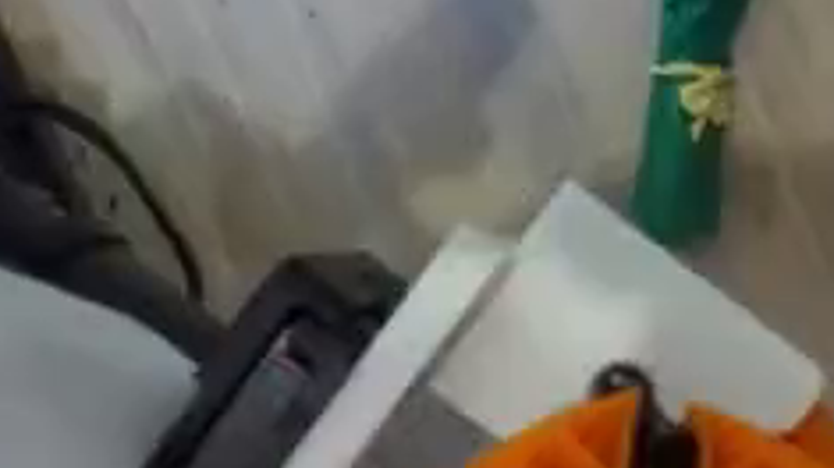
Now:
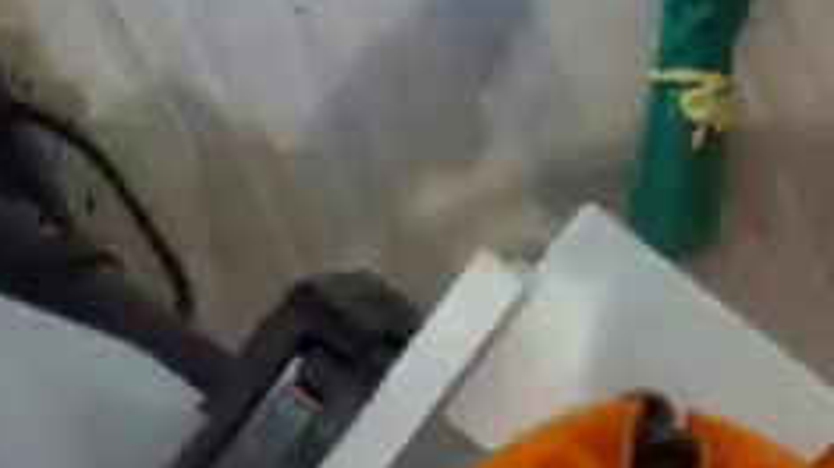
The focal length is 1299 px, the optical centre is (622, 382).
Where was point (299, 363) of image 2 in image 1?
[289, 333]
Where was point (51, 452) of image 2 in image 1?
[60, 415]
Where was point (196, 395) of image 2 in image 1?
[191, 365]
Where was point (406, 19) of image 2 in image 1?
[414, 20]
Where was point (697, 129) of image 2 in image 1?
[696, 121]
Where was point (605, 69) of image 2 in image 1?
[609, 73]
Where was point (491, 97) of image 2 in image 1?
[497, 94]
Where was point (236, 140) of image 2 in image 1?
[251, 140]
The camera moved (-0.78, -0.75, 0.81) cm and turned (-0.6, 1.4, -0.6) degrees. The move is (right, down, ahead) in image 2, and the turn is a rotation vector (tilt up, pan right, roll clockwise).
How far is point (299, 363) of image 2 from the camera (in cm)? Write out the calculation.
Same point in image 1: (289, 333)
Lens distortion: small
Corrected for the turn = (289, 333) rotated by (0.6, -1.4, 0.6) degrees = (255, 315)
Shift in y = 315 − 363 = -48 px
Pixels from centre = 315 − 382 = -67 px
Depth = (focal length × move down − pixels from centre × move ahead) ÷ shift = (1299 × (-0.75) − (-67) × 0.81) ÷ (-48) = (-974.25 − (-54.27)) ÷ (-48) = -919.98 ÷ (-48) = 19.2 cm
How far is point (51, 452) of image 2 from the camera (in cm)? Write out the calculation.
Same point in image 1: (60, 415)
Lens distortion: small
Corrected for the turn = (60, 415) rotated by (0.6, -1.4, 0.6) degrees = (22, 396)
Shift in y = 396 − 452 = -56 px
Pixels from centre = 396 − 382 = 14 px
Depth = (focal length × move down − pixels from centre × move ahead) ÷ shift = (1299 × (-0.75) − 14 × 0.81) ÷ (-56) = (-974.25 − 11.34) ÷ (-56) = -985.59 ÷ (-56) = 17.6 cm
